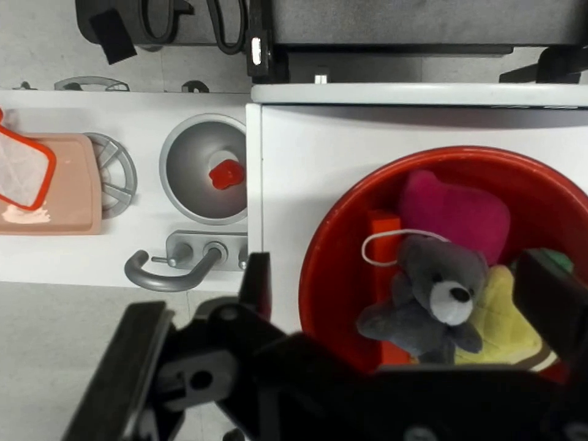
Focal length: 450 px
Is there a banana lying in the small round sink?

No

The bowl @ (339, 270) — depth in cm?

around 25.0 cm

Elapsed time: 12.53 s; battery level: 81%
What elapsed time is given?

12.53 s

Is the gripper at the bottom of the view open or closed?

Open

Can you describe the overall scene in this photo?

A robot gripper is seen from above, over a white play-kitchen style surface with a small round gray sink and a faucet. On the right, a red round container holds several soft toys, including a gray stuffed animal with a white muzzle. A pinkish tray with a red-edged item on it sits at the left.

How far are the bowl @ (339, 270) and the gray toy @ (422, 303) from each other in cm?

around 5.7 cm

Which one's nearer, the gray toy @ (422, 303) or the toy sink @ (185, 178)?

the gray toy

